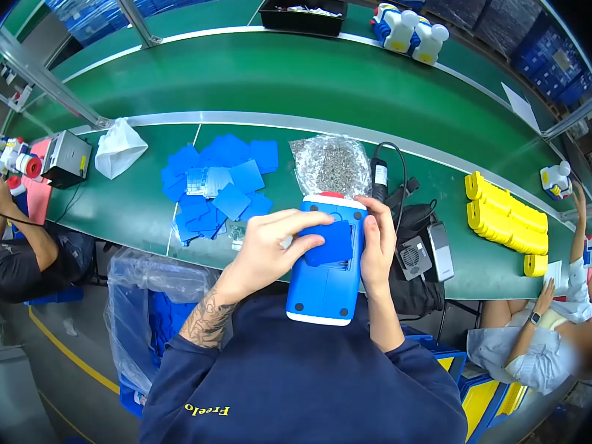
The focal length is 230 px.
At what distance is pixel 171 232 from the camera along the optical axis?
0.464m

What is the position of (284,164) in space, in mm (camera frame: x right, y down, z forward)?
(-25, -128, 496)

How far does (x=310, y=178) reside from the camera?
1.542 feet

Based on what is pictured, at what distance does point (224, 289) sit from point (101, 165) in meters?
0.538

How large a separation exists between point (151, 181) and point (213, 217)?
0.202 metres

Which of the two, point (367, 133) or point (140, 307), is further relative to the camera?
point (140, 307)

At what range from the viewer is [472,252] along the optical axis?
1.529ft

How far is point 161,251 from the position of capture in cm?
46.0

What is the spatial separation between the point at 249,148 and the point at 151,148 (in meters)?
0.279

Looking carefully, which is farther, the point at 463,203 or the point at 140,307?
the point at 140,307

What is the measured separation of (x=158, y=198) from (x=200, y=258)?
183 mm

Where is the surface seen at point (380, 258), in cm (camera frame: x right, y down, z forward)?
(11.4, 4.8, 29.0)

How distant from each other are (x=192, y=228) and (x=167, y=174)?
0.517 ft

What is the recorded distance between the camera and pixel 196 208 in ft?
1.515

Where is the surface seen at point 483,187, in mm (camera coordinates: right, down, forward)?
(493, -94, 444)

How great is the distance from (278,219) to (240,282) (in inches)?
3.26

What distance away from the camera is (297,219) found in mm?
234

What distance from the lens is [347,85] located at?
26.20 inches

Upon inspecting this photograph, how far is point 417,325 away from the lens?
105.1 centimetres

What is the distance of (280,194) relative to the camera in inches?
18.91
